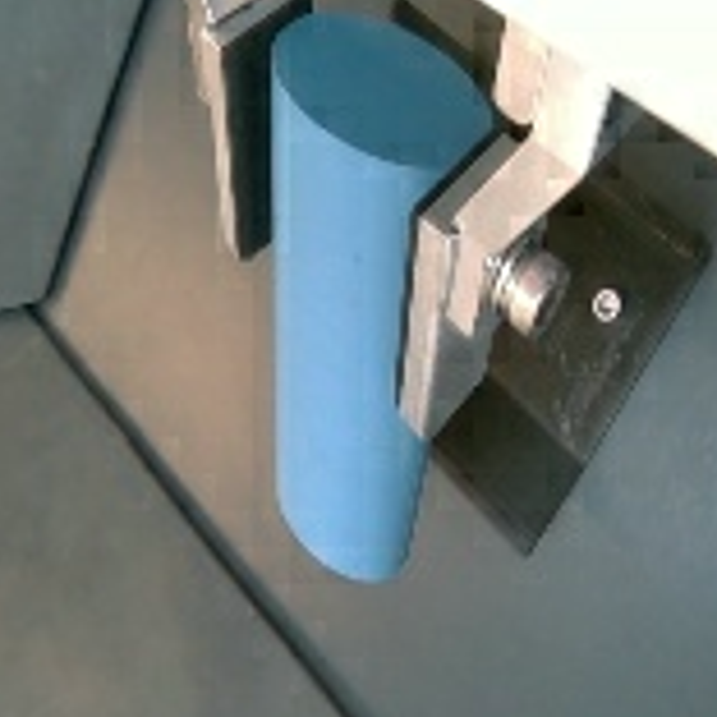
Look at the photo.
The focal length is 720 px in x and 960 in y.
### Estimate how far from the lens pixel (369, 489) is.
a) 74 mm
b) 159 mm
b

### depth from camera for pixel (287, 11)
a) 135 mm
b) 280 mm
c) 65 mm
a

### Seen from the camera, which is farther off, pixel (245, 57) or pixel (466, 682)?
a) pixel (245, 57)
b) pixel (466, 682)
b

### Quick one: depth of pixel (452, 438)?
a) 298 mm
b) 540 mm
a

### Which is farther from the spot the photo was taken from, pixel (415, 144) or pixel (668, 324)?
a) pixel (415, 144)
b) pixel (668, 324)
b

